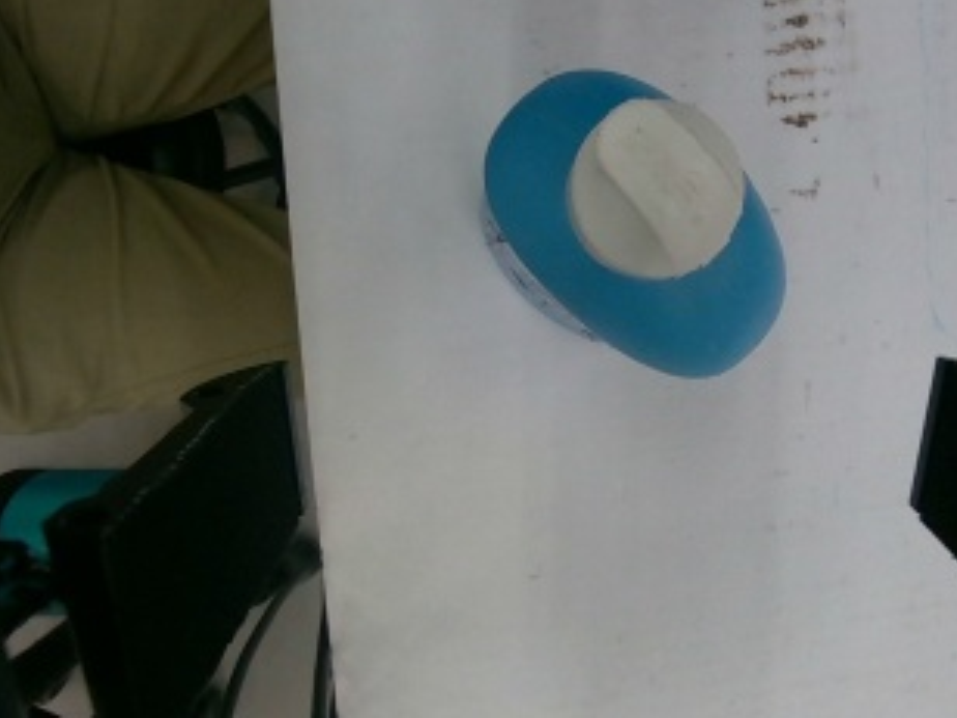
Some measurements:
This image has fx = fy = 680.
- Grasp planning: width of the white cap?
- 3cm
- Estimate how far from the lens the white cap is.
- 12cm
